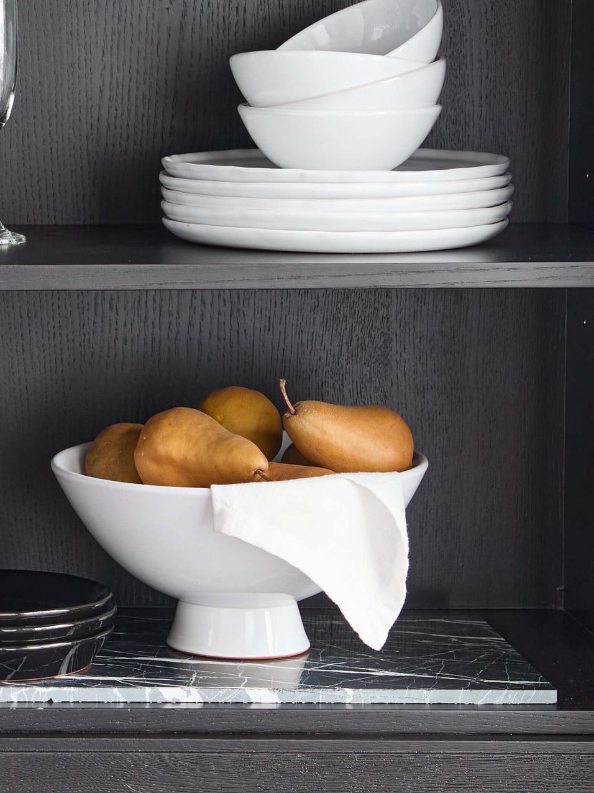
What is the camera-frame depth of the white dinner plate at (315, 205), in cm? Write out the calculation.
Opposite edges: (171, 203), (506, 200)
Physical size parallel to the image plane: about 25.6 cm
Size in pixels = sqrt((506 - 171)^2 + (203 - 200)^2) = 335 px
Focal length: about 3070 px
Distance from the camera = focal length * physical size / size in pixels = 3070 * 25.6 / 335 = 234.6 cm
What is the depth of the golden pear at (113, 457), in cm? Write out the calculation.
Opposite edges: (115, 424), (116, 481)
Physical size parallel to the image plane: about 4.6 cm
Size in pixels = sqrt((116 - 115)^2 + (481 - 424)^2) = 57 px
Distance from the camera = focal length * physical size / size in pixels = 3070 * 4.6 / 57 = 247.8 cm
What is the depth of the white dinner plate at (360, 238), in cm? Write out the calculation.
Opposite edges: (167, 229), (501, 231)
Physical size parallel to the image plane: about 25.5 cm
Size in pixels = sqrt((501 - 167)^2 + (231 - 229)^2) = 334 px
Distance from the camera = focal length * physical size / size in pixels = 3070 * 25.5 / 334 = 234.4 cm
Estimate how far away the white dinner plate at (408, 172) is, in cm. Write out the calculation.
Opposite edges: (162, 165), (509, 165)
Physical size parallel to the image plane: about 27.0 cm
Size in pixels = 509 - 162 = 347 px
Distance from the camera = focal length * physical size / size in pixels = 3070 * 27.0 / 347 = 238.9 cm
